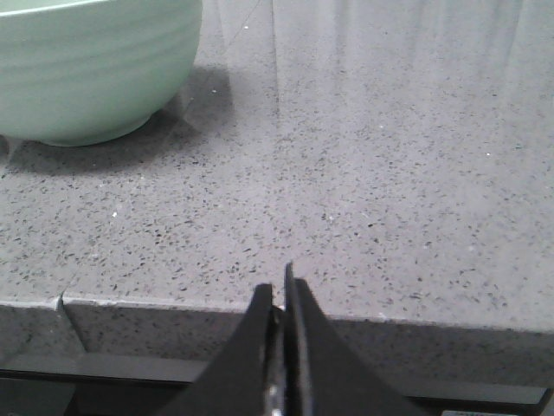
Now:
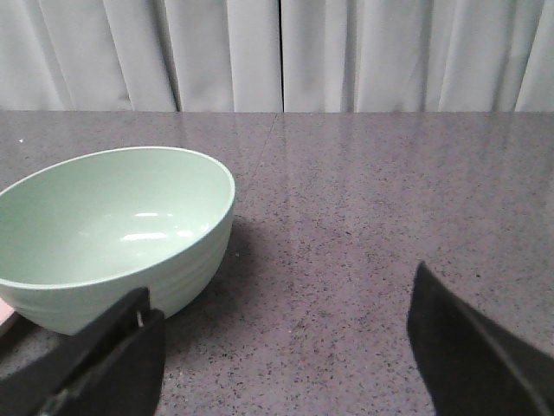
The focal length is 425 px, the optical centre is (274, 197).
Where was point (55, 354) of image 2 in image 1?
on the gripper
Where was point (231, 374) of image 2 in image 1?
[203, 177]
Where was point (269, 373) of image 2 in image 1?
[248, 174]
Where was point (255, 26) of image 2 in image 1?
out of view
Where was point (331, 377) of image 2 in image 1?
[322, 175]
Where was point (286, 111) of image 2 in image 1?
out of view
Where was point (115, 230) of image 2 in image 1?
hidden
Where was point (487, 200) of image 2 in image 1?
[501, 43]
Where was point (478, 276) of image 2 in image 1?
[494, 95]
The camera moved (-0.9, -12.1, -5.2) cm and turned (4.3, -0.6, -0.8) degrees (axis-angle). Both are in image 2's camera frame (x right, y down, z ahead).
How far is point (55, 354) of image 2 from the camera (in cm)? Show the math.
Same point in image 1: it moves with the camera, so can't triangulate
Depth by eye ~ 8.1 cm
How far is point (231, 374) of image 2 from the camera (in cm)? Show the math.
Same point in image 1: (203, 177)
Lens distortion: small
Corrected for the turn = (203, 177) rotated by (-4.3, 0.6, 0.8) degrees = (208, 208)
Shift in y = 208 - 374 = -166 px
Pixels from centre = 208 - 197 = 11 px
Depth = (focal length * move down - pixels from centre * move ahead) / shift = (425 * (-12.1) - 11 * (-5.2)) / (-166) = (-5142.5 - (-57.2)) / (-166) = -5085.3 / (-166) = 30.6 cm
